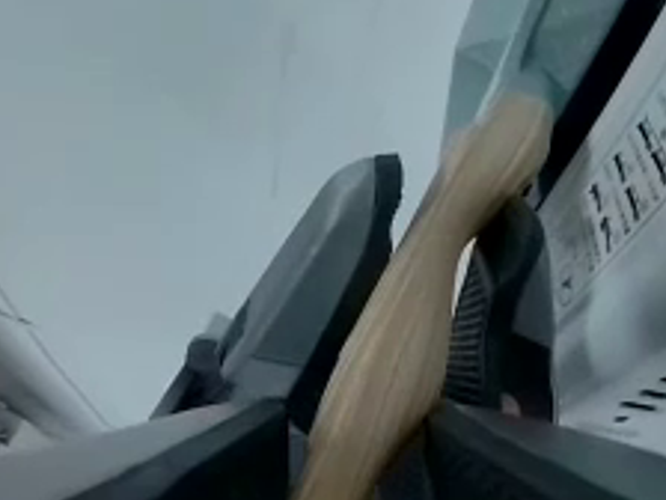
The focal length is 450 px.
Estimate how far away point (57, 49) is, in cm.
65.7
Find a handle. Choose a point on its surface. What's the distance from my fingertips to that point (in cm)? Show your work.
Where the fingertips would meet: pixel (330, 402), depth ≈ 10.7 cm
Handle: pixel (388, 379), depth ≈ 9.3 cm
Forward = object depth - fingertip depth = 9.3 - 10.7 = -1.4 cm
Right of the fingertips ≈ 1.3 cm
Down from the fingertips ≈ -1.2 cm
Total distance = √(forward² + right² + down²) = √((-1.4)² + 1.3² + (-1.2)²) = 2.3 cm
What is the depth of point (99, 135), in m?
0.767
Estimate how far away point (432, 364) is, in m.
0.095
